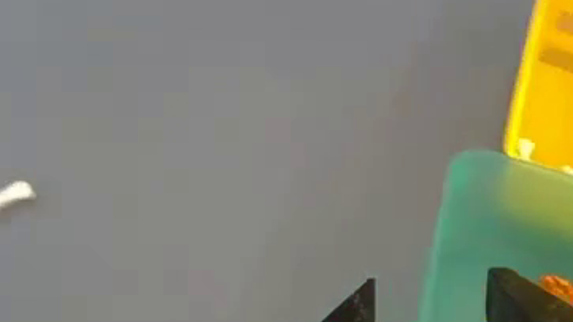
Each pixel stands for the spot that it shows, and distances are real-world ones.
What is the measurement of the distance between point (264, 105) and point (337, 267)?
0.376ft

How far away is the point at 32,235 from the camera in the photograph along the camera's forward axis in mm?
271

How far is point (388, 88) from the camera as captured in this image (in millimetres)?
333

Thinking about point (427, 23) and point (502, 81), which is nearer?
point (502, 81)

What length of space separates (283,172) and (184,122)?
66 millimetres

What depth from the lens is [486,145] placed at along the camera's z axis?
1.005 ft

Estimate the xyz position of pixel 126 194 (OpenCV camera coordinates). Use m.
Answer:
(-0.082, 0.018, 0.285)

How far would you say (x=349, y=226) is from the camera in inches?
10.77

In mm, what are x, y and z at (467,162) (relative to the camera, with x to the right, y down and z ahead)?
(84, 0, 230)

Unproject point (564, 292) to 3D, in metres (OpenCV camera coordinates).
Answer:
(0.140, 0.066, 0.238)

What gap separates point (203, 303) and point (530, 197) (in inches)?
6.53

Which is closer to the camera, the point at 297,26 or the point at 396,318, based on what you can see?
the point at 396,318

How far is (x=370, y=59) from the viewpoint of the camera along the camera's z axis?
34.7 centimetres

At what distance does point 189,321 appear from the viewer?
9.61 inches

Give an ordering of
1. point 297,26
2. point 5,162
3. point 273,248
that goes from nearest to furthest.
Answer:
point 273,248, point 5,162, point 297,26

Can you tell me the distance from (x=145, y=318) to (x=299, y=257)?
0.253 ft

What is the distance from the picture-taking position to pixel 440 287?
0.828ft

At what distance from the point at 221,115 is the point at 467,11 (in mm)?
203

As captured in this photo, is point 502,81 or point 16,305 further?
point 502,81

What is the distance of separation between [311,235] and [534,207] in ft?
0.38

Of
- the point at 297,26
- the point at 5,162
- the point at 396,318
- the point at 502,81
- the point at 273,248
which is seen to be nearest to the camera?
the point at 396,318

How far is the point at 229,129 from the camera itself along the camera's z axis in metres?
0.31

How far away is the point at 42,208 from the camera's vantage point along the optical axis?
11.04 inches
